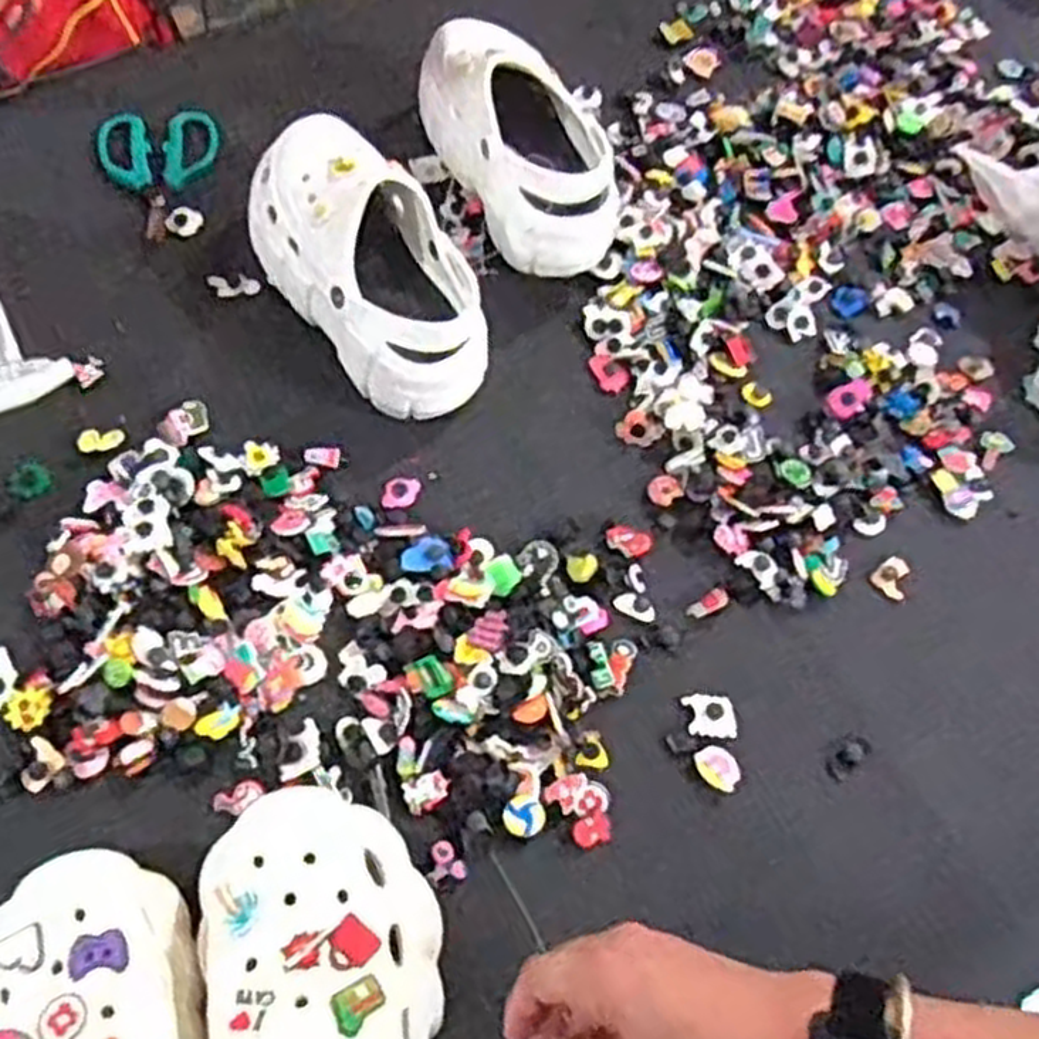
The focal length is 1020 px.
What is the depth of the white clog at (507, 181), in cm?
81.8
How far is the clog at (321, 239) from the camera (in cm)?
76.0
